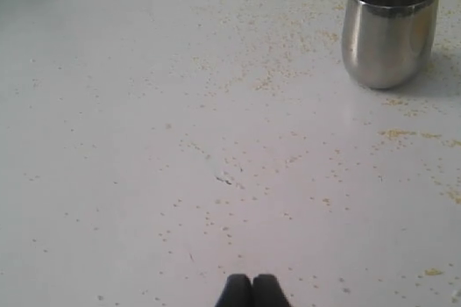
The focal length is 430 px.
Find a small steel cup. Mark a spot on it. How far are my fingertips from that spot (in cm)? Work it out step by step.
Where the fingertips would meet: pixel (251, 306), depth ≈ 12.0 cm
Small steel cup: pixel (387, 34), depth ≈ 33.5 cm
Forward = object depth - fingertip depth = 33.5 - 12.0 = 21.5 cm
Right of the fingertips ≈ 10.8 cm
Down from the fingertips ≈ -15.3 cm
Total distance = √(forward² + right² + down²) = √(21.5² + 10.8² + (-15.3)²) = 28.5 cm
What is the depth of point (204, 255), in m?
0.28
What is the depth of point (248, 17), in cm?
49.8
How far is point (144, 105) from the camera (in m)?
0.40
